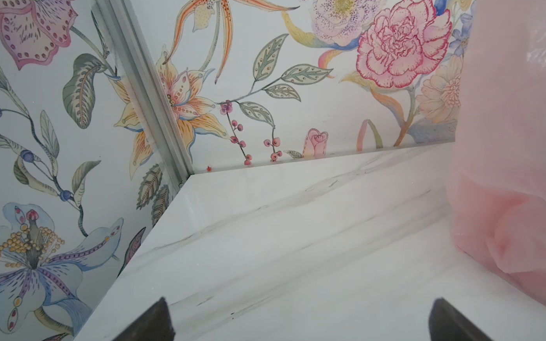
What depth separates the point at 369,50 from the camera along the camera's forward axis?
43.2cm

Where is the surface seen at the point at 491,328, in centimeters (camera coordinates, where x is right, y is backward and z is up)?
(17.2, -19.0, -11.7)

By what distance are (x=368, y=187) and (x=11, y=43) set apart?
0.447 metres

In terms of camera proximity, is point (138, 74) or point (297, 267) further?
point (138, 74)

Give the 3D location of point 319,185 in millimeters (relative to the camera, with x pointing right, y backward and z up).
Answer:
(74, -406, -21)

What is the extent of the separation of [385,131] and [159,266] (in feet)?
1.391

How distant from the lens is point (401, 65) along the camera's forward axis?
435mm

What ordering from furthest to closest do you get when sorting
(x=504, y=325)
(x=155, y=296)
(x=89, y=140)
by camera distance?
(x=89, y=140) → (x=155, y=296) → (x=504, y=325)

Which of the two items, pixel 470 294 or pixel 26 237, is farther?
pixel 26 237

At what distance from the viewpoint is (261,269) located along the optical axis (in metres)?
0.295

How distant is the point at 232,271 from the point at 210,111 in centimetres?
30.8

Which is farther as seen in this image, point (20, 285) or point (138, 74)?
point (138, 74)

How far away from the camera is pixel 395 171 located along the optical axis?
393 millimetres

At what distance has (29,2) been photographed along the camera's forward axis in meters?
0.331

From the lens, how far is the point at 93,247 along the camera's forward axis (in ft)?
1.250

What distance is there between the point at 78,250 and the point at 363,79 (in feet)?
1.582

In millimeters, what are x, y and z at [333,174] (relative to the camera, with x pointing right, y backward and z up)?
(101, -422, -5)

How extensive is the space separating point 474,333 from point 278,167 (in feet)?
1.370

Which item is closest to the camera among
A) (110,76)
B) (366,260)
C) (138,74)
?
(366,260)

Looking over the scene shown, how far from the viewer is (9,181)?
11.75 inches

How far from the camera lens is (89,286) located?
369 millimetres

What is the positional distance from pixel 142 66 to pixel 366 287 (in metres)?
0.458

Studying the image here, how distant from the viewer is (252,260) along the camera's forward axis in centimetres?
30.9
